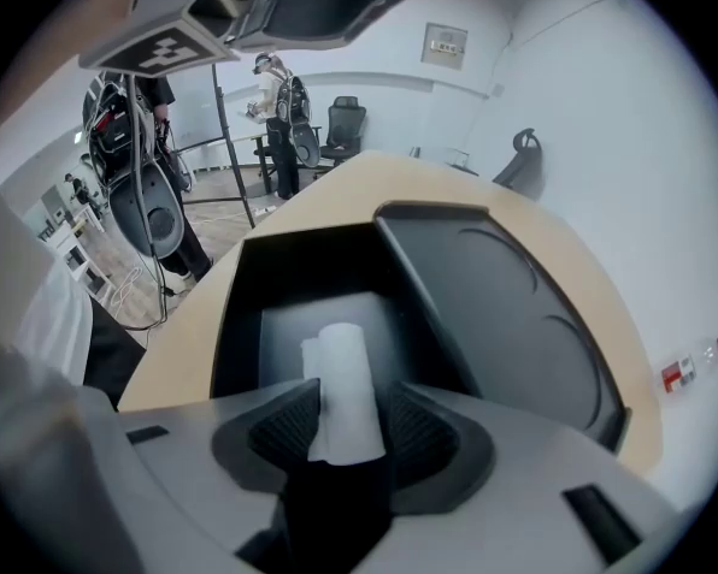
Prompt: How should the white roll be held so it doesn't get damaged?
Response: Grip it gently around its sides so it doesn't get crushed or creased.

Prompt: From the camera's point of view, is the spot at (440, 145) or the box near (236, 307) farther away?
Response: The spot at (440, 145).

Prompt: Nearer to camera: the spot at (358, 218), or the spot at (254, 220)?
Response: The spot at (358, 218).

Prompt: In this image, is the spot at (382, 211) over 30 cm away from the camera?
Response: No.

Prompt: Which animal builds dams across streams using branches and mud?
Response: Beavers build dams out of branches and mud.

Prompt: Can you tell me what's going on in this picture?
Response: A gripper holds a white roll over an open black container on a wooden table, while people wearing backpack-like gear stand in the room behind.

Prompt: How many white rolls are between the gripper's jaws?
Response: Just one

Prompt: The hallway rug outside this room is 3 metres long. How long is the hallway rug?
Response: The hallway rug is 3 metres long.

